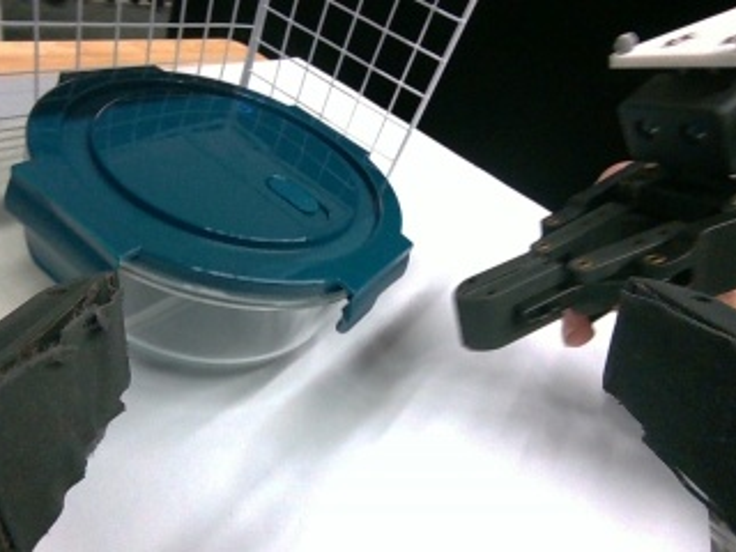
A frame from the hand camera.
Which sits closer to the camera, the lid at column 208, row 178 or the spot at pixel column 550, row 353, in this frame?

the lid at column 208, row 178

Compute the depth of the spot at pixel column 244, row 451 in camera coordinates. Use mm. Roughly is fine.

195 millimetres

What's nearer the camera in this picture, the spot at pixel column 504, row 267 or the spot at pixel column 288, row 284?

the spot at pixel column 288, row 284

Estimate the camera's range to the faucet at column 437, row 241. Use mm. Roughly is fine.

I can't answer that: there isn't a faucet in the photo.

